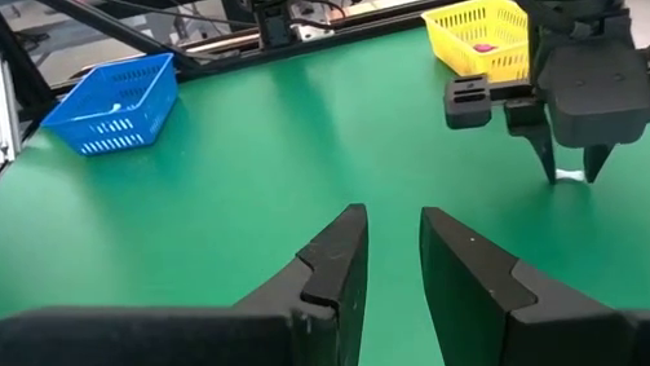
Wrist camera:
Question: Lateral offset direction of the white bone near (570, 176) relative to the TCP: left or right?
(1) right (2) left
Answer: (1)

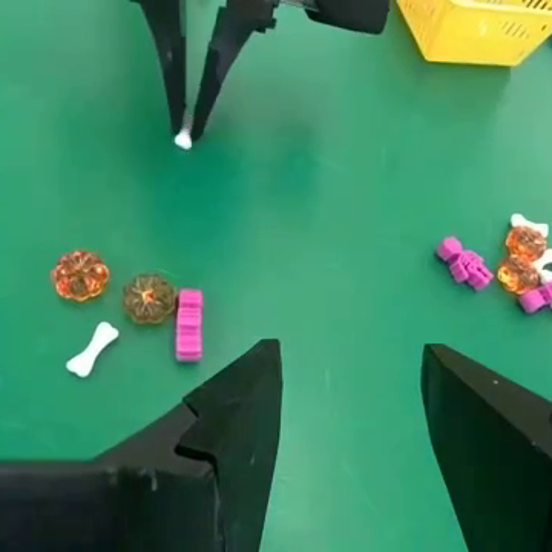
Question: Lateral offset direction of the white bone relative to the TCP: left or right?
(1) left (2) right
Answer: (1)

